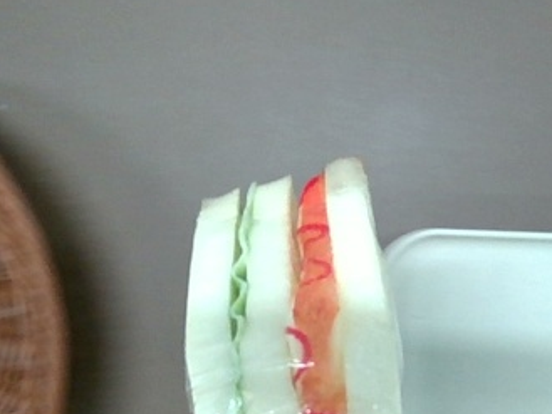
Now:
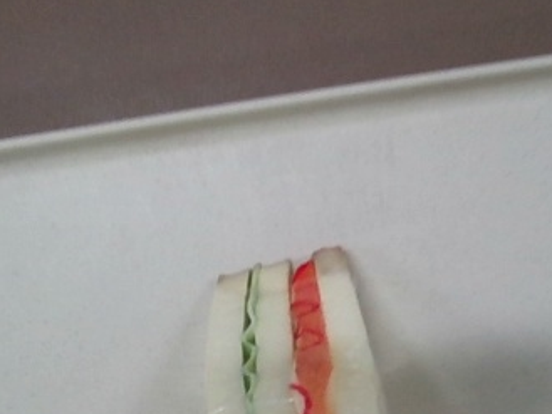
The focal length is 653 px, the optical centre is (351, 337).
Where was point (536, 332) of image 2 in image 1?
out of view
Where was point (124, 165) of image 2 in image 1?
out of view
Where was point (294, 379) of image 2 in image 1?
moved
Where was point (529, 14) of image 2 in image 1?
out of view
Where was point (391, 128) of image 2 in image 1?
out of view
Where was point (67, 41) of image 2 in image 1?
out of view
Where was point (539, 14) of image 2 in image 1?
out of view
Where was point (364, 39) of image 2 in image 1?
out of view
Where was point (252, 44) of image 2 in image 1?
out of view
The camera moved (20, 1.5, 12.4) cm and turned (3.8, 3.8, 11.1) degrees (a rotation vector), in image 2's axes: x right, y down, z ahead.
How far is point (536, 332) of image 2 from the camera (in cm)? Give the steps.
In image 1: out of view, so can't triangulate
Depth ≈ 23.5 cm
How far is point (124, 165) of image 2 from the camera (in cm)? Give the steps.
In image 1: out of view, so can't triangulate
Depth ≈ 22.8 cm
